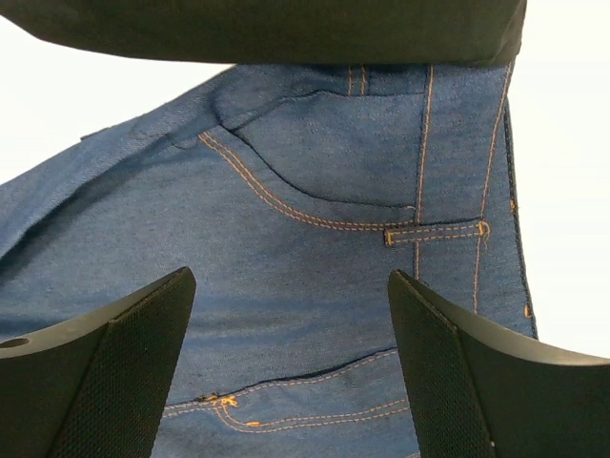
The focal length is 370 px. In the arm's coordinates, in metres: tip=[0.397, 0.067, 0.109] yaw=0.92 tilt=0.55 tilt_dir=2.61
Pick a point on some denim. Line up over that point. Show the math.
Denim: pixel (295, 183)
Spot straight below the gripper: (306, 212)
Offset right in the picture ≈ -0.007 m
Offset up in the picture ≈ 0.017 m
Picture right, in the arm's axes = (cos(yaw), sin(yaw)) = (cos(0.92), sin(0.92)) = (0.606, 0.796)
Picture up, in the arm's axes = (-sin(yaw), cos(yaw)) = (-0.796, 0.606)
Move = offset right · picture right + offset up · picture up = -0.007 · (0.606, 0.796) + 0.017 · (-0.796, 0.606) = (-0.018, 0.005) m
Target = tip + move = (0.397, 0.067) + (-0.018, 0.005) = (0.379, 0.072) m
Length of the move = √((-0.018)² + 0.005²) = 0.019 m
Lined up before the move (within 0.02 m)? 0.019 < 0.02, so yes
